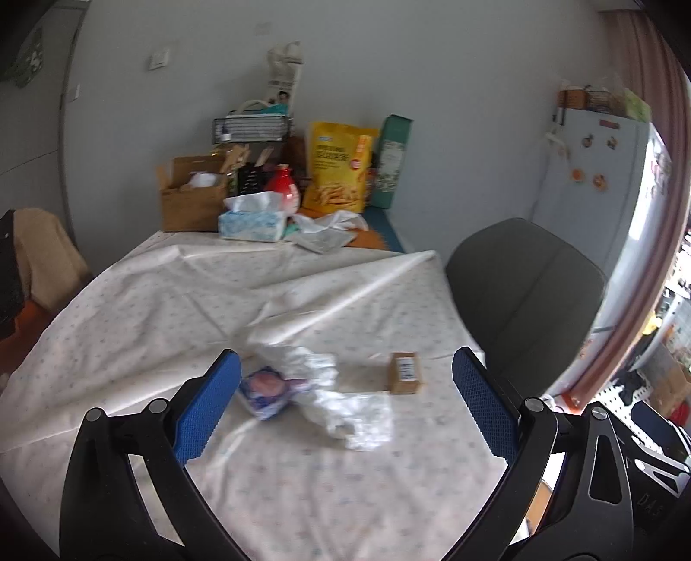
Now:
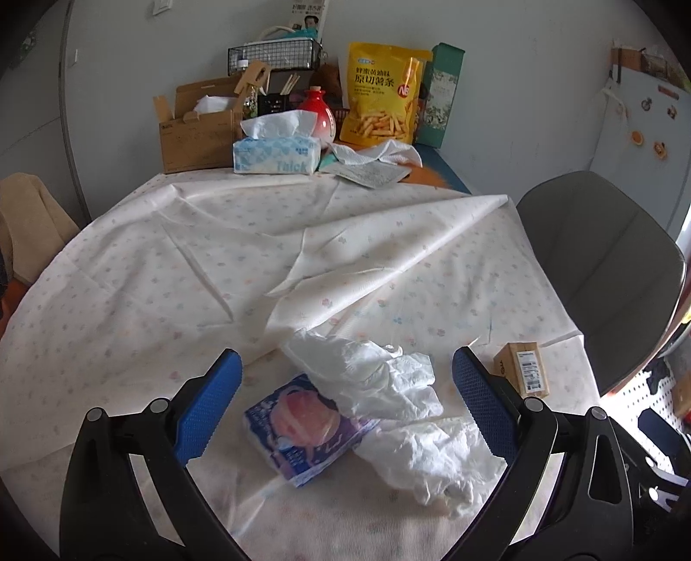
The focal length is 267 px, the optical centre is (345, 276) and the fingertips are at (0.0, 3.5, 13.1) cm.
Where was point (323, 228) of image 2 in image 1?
[282, 285]
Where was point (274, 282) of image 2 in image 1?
[251, 319]
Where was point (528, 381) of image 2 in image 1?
[404, 374]
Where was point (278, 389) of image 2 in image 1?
[253, 372]
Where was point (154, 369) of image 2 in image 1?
[181, 364]
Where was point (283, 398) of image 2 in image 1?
[256, 375]
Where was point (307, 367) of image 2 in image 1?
[268, 358]
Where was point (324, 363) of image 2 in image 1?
[277, 355]
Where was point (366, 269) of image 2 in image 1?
[308, 311]
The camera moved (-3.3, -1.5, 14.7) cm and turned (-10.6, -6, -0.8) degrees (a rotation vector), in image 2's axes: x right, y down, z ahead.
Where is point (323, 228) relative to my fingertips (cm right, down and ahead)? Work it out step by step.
In image 1: (282, 285)
Lens distortion: too large to triangulate
Depth by eye ≈ 27.2 cm
Right of the camera = (x - centre x) · depth / focal length = (323 - 345) · 27.2 / 267 = -2.2 cm
Down from the camera = (y - centre y) · depth / focal length = (228 - 276) · 27.2 / 267 = -4.9 cm
From the fingertips = (right, down, depth) - fingertips = (-2.2, -4.9, 27.2) - (0.0, 3.5, 13.1) = (-2.2, -8.4, 14.1) cm
Is that point where the fingertips would close? no
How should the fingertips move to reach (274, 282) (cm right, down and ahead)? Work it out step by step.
In image 1: (251, 319)
Lens distortion: too large to triangulate
Depth by eye ≈ 22.9 cm
Right of the camera ≈ -6.3 cm
Down from the camera ≈ 0.6 cm
From the fingertips = (right, down, depth) - fingertips = (-6.3, 0.6, 22.9) - (0.0, 3.5, 13.1) = (-6.3, -2.9, 9.8) cm
Is that point where the fingertips would close? no
